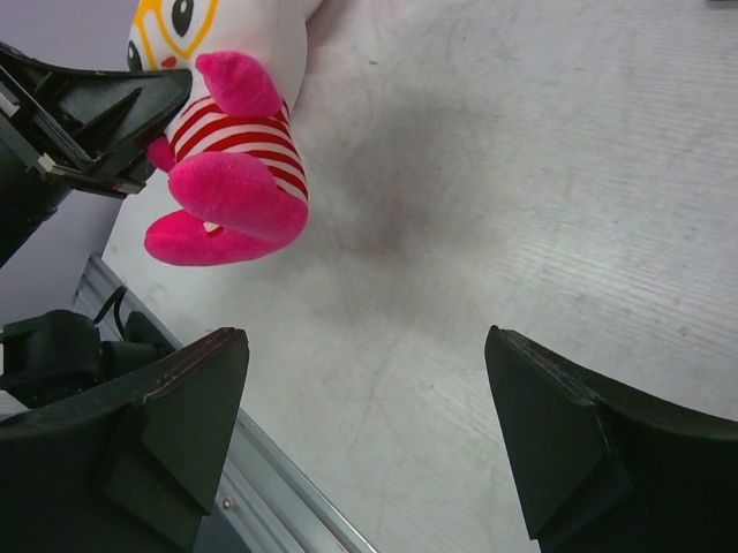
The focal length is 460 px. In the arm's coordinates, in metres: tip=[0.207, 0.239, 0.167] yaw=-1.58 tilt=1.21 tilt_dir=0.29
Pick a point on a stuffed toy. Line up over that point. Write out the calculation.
Stuffed toy: pixel (226, 152)
Where the gripper would land: (532, 357)
Gap right in the image: about -0.081 m
Gap up in the image: about 0.091 m
Image right, in the arm's axes = (cos(yaw), sin(yaw)) = (cos(-1.58), sin(-1.58)) = (-0.009, -1.000)
Image up, in the arm's axes = (-sin(yaw), cos(yaw)) = (1.000, -0.009)
Move = gap right * image right + gap up * image up = -0.081 * (-0.009, -1.000) + 0.091 * (1.000, -0.009) = (0.092, 0.080) m
Goal = tip + move = (0.207, 0.239) + (0.092, 0.080) = (0.299, 0.319) m
Distance to move = sqrt(0.092^2 + 0.080^2) = 0.122 m
Lined up already (within 0.02 m)? 0.122 >= 0.02, so no
